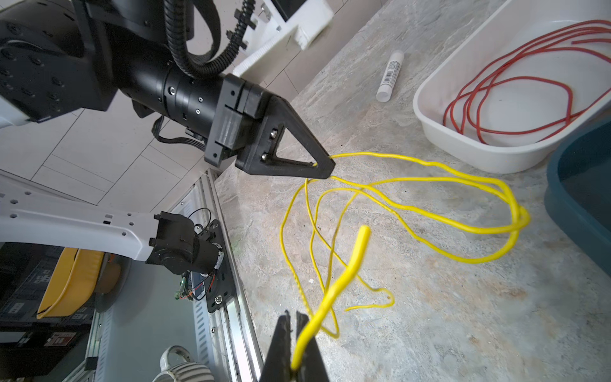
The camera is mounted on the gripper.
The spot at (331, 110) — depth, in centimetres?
48.4 cm.
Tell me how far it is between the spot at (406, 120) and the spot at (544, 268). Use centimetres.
25.5 cm.
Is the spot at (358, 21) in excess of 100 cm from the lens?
No.
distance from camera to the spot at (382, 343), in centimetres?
26.3 cm.
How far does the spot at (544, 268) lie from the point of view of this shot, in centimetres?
21.6 cm.
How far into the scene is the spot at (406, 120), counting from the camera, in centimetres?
36.9 cm.
